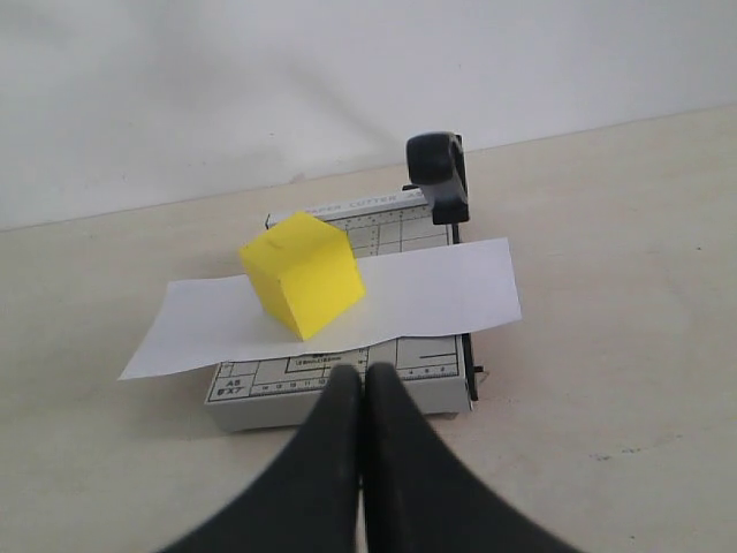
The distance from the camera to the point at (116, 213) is 0.757 metres.
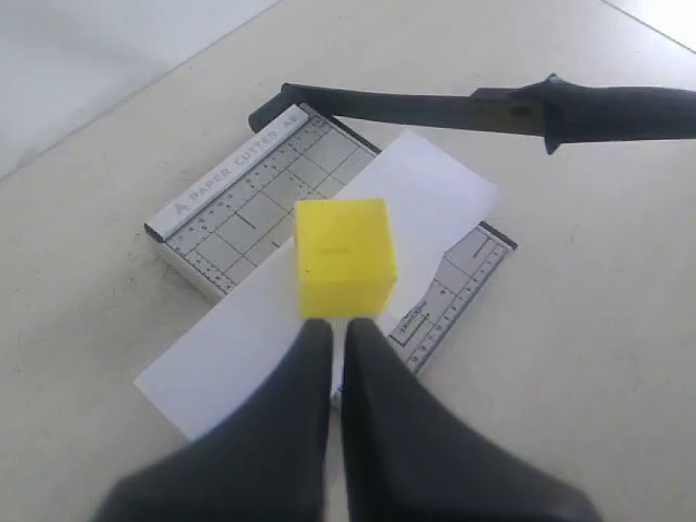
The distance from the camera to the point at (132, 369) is 0.384 metres.
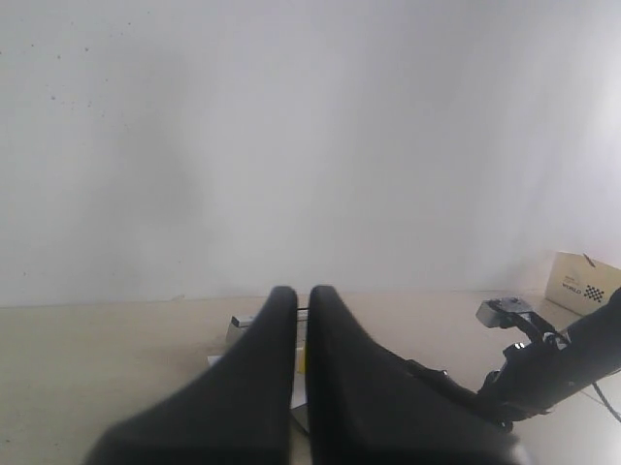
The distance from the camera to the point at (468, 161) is 1.069 metres.
